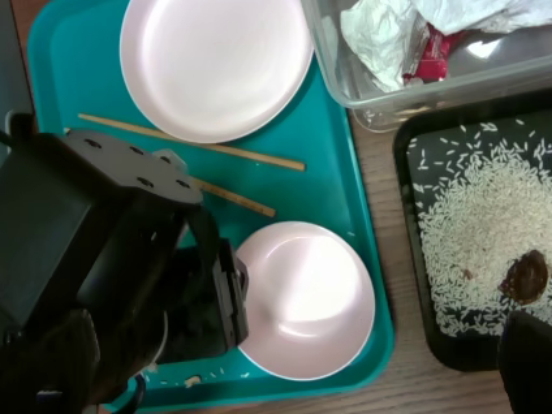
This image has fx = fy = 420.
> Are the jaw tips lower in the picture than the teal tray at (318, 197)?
yes
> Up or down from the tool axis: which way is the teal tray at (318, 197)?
down
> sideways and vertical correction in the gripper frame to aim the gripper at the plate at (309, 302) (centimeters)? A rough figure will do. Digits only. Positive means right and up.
(1, -18)
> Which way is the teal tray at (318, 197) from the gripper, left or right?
right
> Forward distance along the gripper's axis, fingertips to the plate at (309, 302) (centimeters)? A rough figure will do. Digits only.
21
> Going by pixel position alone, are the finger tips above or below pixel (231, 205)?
below
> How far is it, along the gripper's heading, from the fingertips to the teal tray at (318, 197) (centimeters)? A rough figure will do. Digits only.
25
